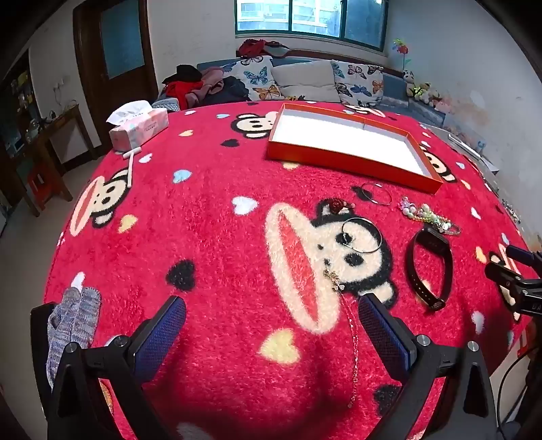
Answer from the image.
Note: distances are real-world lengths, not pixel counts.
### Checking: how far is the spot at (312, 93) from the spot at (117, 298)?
190.8cm

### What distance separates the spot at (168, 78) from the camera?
105.7cm

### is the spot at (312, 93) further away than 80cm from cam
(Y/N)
Y

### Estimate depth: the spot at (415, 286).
17.1cm

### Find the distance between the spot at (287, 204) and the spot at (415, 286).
17.0cm

